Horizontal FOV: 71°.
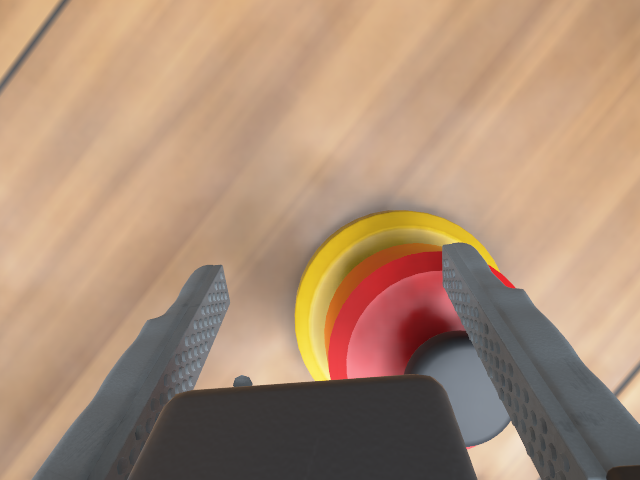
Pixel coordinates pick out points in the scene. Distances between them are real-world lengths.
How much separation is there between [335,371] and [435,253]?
64mm

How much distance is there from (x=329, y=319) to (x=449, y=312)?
0.177 feet

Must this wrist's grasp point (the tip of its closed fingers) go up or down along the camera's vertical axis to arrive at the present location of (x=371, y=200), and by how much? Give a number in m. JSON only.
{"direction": "up", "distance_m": 0.036}

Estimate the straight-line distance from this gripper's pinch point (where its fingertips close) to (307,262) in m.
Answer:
0.090

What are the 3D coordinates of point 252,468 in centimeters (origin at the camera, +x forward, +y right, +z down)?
(3.9, -0.6, 2.0)

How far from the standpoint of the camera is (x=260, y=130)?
0.819ft

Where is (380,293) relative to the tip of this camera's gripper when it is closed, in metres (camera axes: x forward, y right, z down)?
(0.011, 0.019, 0.008)

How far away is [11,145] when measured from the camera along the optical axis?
0.803 ft

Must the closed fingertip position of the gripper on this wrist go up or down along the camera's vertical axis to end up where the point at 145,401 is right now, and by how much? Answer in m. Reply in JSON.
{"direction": "down", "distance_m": 0.023}

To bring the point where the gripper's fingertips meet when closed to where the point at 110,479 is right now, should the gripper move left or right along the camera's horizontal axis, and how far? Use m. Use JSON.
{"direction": "left", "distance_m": 0.043}

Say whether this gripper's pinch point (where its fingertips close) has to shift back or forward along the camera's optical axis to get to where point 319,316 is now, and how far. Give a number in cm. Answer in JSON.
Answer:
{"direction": "forward", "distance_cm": 6.6}

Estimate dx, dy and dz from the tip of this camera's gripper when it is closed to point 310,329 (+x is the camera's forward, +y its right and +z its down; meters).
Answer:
(0.067, -0.010, 0.034)

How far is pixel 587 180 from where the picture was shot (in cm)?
26.0

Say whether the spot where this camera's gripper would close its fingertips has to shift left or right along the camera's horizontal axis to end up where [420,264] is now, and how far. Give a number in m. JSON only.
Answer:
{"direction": "right", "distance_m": 0.036}

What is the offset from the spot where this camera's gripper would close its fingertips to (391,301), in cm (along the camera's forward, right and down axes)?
(1.1, 2.4, 1.2)

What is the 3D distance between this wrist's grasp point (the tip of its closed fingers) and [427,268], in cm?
4.0

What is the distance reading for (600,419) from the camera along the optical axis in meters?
0.079

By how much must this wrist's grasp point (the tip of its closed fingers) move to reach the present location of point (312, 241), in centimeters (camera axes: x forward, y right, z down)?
(8.9, -0.9, -1.2)

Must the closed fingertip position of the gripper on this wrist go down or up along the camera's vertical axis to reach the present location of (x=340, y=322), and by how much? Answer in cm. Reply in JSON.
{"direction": "down", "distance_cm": 2.1}

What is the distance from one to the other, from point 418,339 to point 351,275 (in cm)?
4.5
